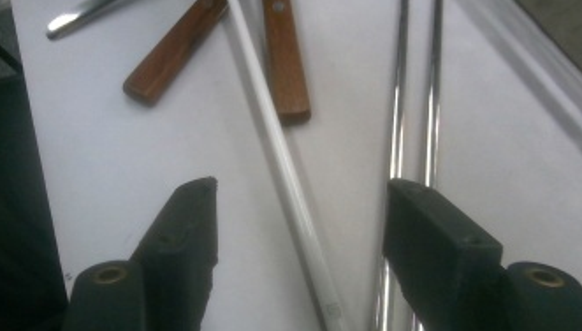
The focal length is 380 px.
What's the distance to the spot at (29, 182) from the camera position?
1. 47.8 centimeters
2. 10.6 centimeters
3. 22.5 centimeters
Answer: 3. 22.5 centimeters
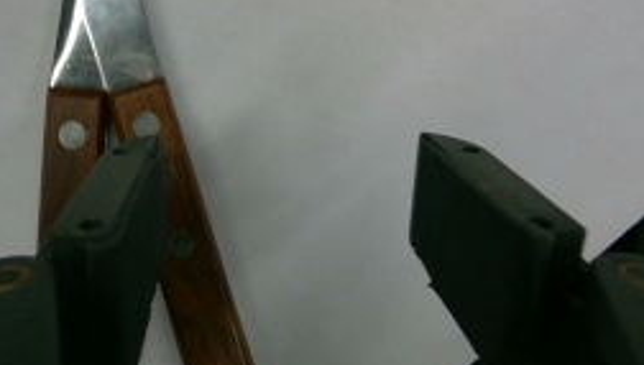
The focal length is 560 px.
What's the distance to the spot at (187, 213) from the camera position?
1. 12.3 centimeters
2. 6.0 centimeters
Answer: 1. 12.3 centimeters
